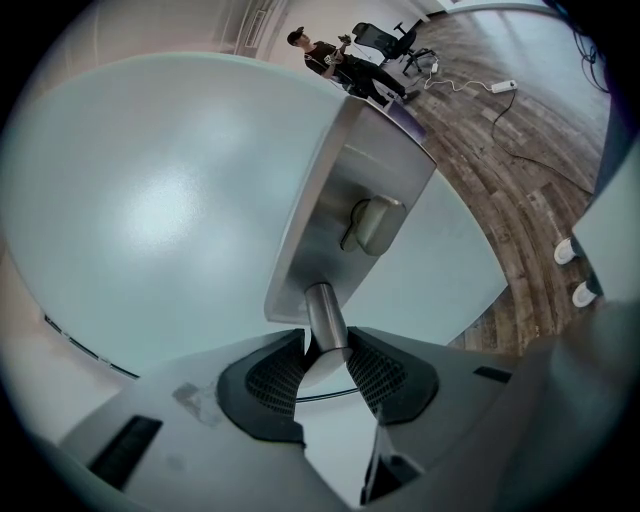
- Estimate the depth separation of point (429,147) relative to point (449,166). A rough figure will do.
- Something like 17 centimeters.
